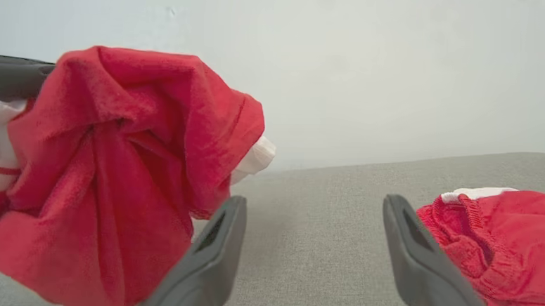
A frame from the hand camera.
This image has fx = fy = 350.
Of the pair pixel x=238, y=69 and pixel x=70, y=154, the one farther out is pixel x=238, y=69.
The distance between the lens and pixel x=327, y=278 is thirty centimetres.
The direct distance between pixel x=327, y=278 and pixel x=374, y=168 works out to twenty-two centimetres.
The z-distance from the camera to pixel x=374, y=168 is forty-eight centimetres.
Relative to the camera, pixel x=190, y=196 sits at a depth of twenty-five centimetres.
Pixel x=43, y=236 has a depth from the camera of eighteen centimetres.
